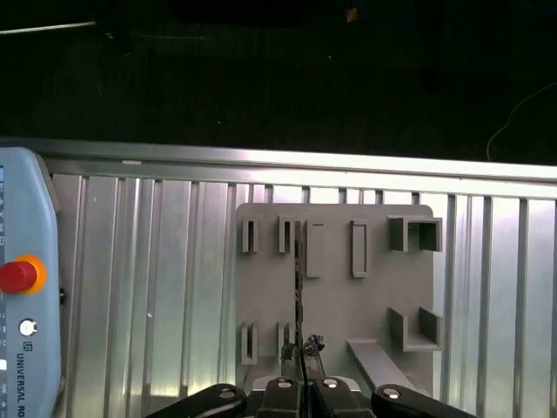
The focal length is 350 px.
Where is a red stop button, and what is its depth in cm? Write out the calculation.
Position in the image: (18, 274)
Opposite edges: (18, 261), (18, 292)
Size in pixels = 292 - 261 = 31 px
True size ≈ 2.7 cm
Distance from the camera = focal length × true size / size in pixels = 350 × 2.7 / 31 = 30.5 cm
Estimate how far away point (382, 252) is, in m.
0.36
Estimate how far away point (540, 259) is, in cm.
36.9
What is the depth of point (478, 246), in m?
0.37
